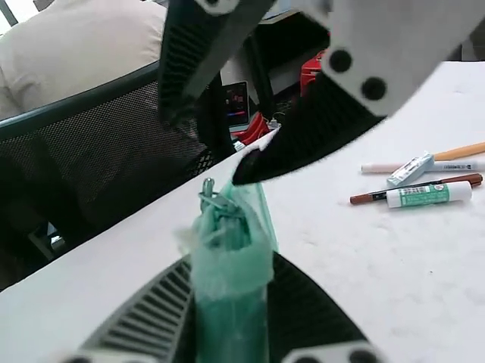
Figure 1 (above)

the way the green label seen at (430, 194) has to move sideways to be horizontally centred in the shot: left.
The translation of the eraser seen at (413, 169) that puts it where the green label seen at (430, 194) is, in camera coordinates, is 0 cm to the right, 3 cm down and 3 cm back.
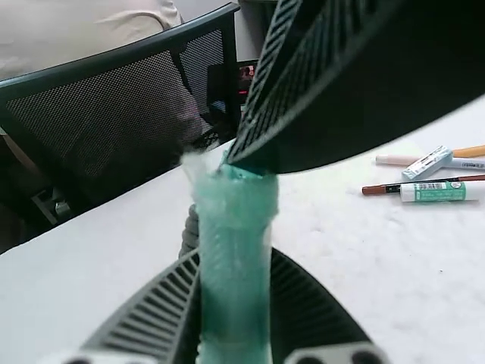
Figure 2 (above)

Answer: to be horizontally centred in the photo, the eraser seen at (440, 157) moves left.
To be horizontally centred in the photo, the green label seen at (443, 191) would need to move left.
